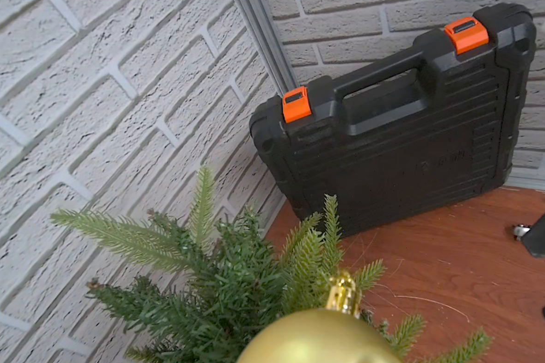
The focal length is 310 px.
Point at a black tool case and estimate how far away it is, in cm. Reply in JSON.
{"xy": [403, 145], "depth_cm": 48.1}
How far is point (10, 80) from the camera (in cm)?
33.8
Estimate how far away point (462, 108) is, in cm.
44.1
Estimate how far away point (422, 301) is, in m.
0.506
